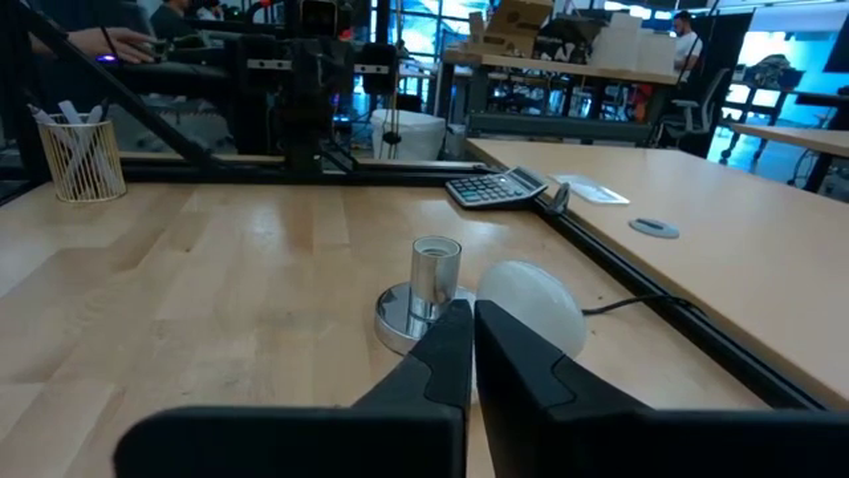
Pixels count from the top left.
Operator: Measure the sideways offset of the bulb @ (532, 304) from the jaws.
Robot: Right: 6.2 centimetres
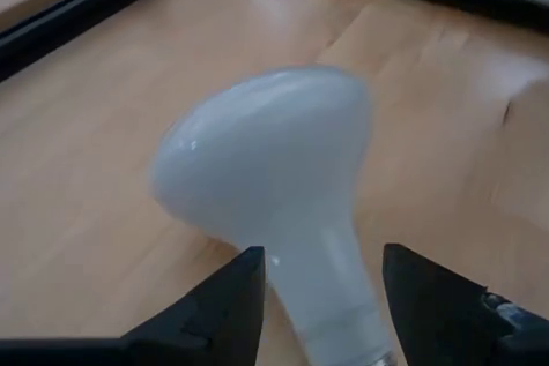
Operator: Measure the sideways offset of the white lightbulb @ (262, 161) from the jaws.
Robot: Left: 1.9 centimetres
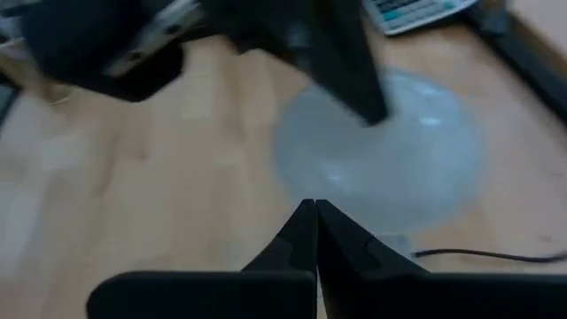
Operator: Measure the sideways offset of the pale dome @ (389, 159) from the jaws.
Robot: Right: 9.9 centimetres
